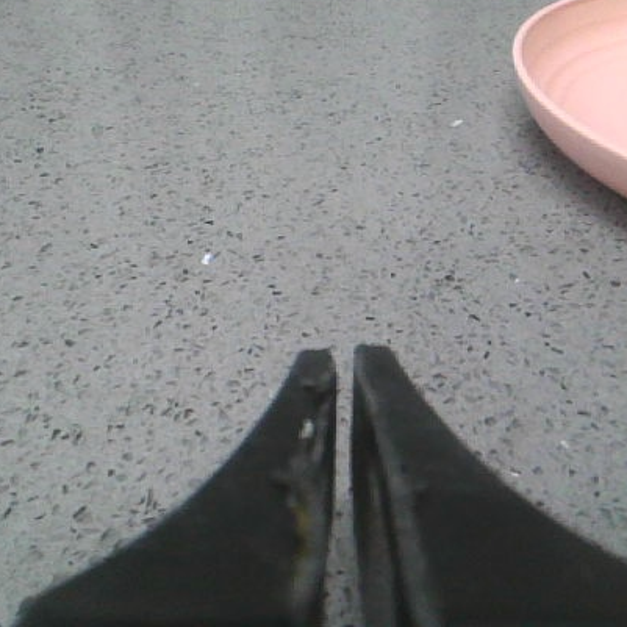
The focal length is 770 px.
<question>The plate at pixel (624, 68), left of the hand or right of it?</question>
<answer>right</answer>
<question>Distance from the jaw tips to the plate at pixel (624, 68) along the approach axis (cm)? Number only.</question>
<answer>22.7</answer>
